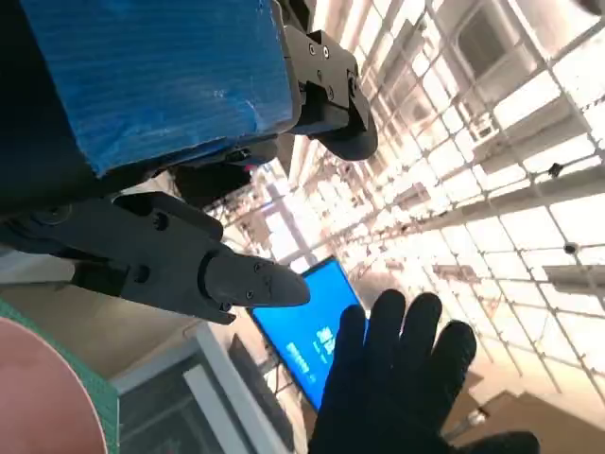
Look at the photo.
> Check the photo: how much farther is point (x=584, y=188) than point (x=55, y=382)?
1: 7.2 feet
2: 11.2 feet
1
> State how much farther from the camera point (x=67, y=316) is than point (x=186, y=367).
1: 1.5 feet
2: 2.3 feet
1
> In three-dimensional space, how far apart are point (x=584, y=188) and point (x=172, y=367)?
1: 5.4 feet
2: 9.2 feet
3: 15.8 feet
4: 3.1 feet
2
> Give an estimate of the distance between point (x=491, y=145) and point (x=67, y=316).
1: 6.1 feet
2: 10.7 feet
2
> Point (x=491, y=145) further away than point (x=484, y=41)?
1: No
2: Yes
2
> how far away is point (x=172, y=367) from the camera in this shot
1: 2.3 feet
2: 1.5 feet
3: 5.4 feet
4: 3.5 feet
4
